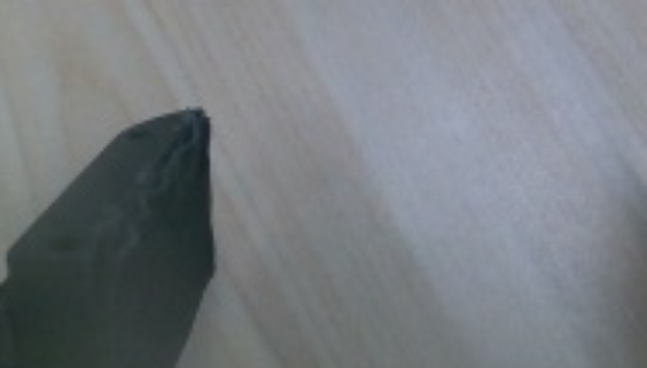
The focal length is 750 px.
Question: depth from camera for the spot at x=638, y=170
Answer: The camera is 11.5 centimetres from the spot at x=638, y=170.

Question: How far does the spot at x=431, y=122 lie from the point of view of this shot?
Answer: Close to 12.1 centimetres.

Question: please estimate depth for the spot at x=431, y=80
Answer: Maybe 12.3 centimetres.

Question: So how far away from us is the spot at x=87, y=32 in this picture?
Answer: Somewhere near 13.3 centimetres.

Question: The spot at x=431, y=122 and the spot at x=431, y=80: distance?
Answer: I get 0.7 centimetres.

